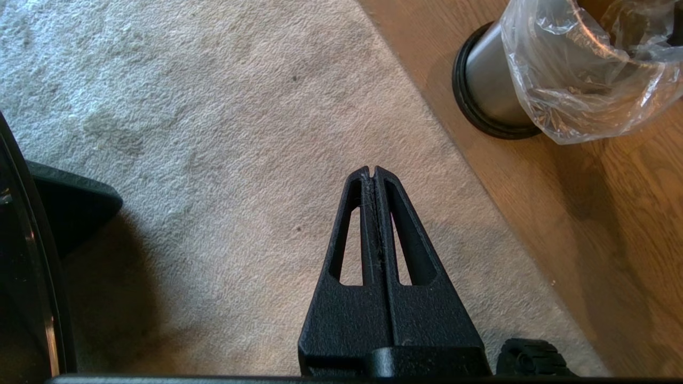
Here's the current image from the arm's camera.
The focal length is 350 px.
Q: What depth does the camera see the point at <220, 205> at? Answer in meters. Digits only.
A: 0.655
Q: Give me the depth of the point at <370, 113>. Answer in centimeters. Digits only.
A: 66.9
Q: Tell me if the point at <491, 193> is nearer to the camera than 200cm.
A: yes
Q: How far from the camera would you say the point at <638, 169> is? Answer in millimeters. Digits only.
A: 678
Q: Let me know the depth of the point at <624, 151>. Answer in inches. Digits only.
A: 26.7
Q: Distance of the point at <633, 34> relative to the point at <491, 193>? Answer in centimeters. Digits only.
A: 31.6
